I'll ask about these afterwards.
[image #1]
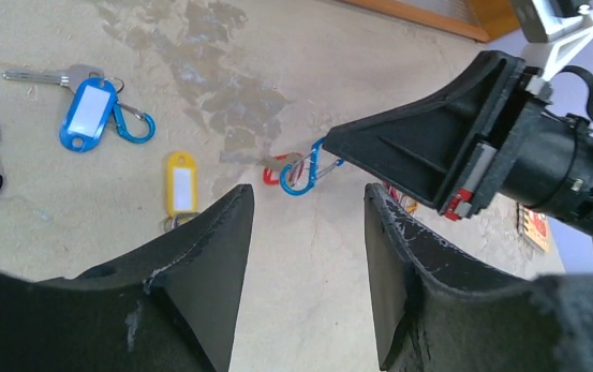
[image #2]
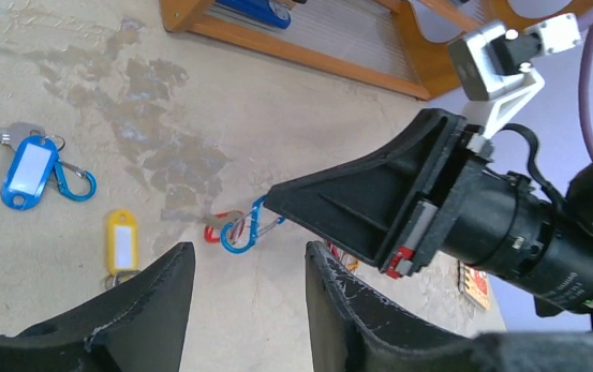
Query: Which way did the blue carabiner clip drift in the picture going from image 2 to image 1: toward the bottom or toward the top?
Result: toward the top
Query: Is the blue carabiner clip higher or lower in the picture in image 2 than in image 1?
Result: lower
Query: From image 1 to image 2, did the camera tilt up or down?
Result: up
